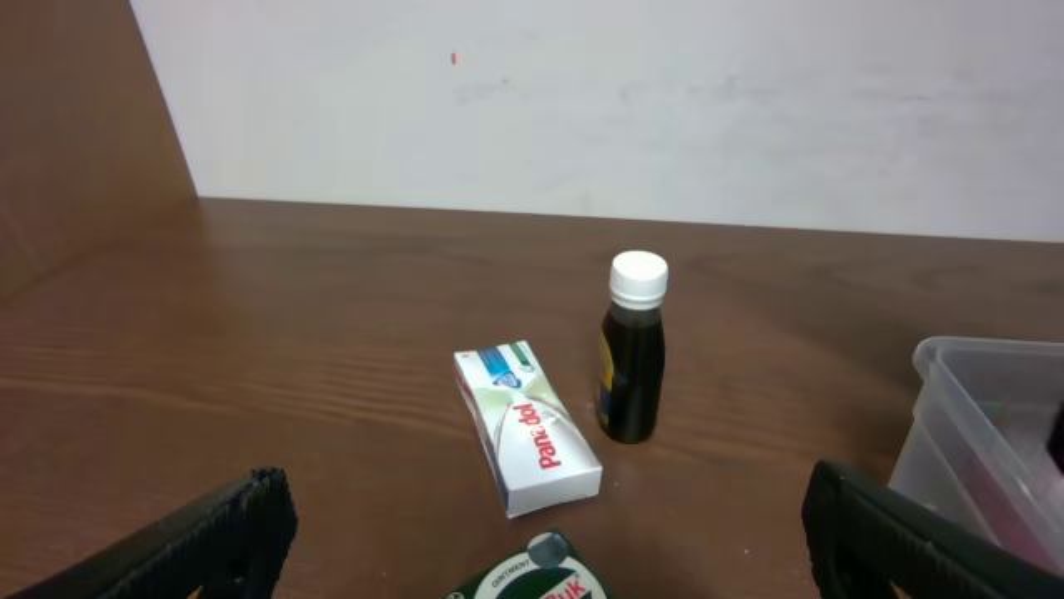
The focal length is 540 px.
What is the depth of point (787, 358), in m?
0.394
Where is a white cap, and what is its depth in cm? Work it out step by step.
Position in the image: (640, 268)
Opposite edges: (639, 252), (639, 310)
Apparent size = 310 − 252 = 58 px
Real size ≈ 3.1 cm
Distance = focal length × real size ÷ apparent size = 540 × 3.1 ÷ 58 = 28.9 cm
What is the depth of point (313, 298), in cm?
46.6
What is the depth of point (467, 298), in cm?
46.5
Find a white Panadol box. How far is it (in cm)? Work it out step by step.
Position in the image: (541, 456)
Opposite edges: (483, 440), (564, 409)
Apparent size = √((564 − 483)² + (440 − 409)²) = 87 px
Real size ≈ 4.9 cm
Distance = focal length × real size ÷ apparent size = 540 × 4.9 ÷ 87 = 30.4 cm
